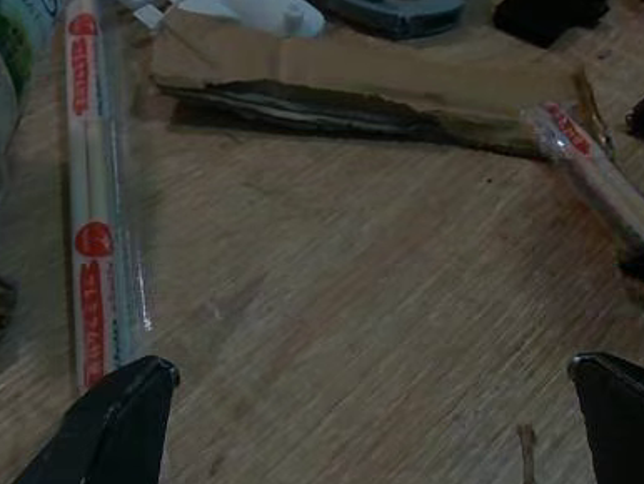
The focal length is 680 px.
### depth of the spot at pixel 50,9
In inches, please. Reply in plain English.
In this image, the depth of the spot at pixel 50,9 is roughly 6.5 in.

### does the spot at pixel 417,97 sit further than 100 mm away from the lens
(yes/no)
yes

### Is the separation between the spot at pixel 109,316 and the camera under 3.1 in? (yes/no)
no

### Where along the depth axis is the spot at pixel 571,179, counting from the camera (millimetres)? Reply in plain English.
Seen from the camera, the spot at pixel 571,179 lies at a depth of 210 mm.

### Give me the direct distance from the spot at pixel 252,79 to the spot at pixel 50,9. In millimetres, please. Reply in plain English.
A straight line from the spot at pixel 252,79 to the spot at pixel 50,9 would be 60 mm long.

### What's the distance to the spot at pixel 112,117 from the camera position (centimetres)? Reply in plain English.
The distance from the camera to the spot at pixel 112,117 is 19.9 cm.

